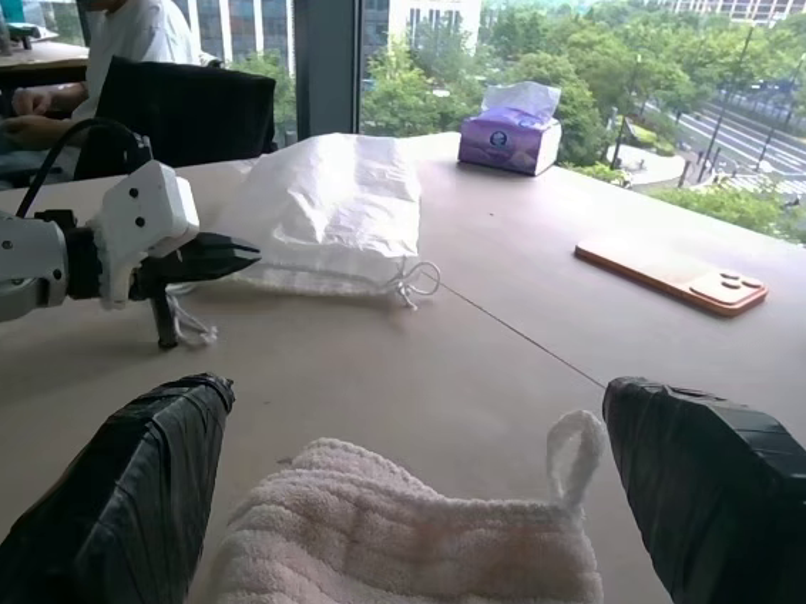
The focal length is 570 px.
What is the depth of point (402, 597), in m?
0.20
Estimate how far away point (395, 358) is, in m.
0.38
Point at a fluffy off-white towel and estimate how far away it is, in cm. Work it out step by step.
Location: (359, 576)
Endpoints: (221, 547), (590, 547)
Size in the image = 590 - 221 = 369 px
Real size ~ 13.3 cm
Distance from the camera = focal length * real size / size in the image = 570 * 13.3 / 369 = 20.5 cm
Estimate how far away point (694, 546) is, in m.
0.07
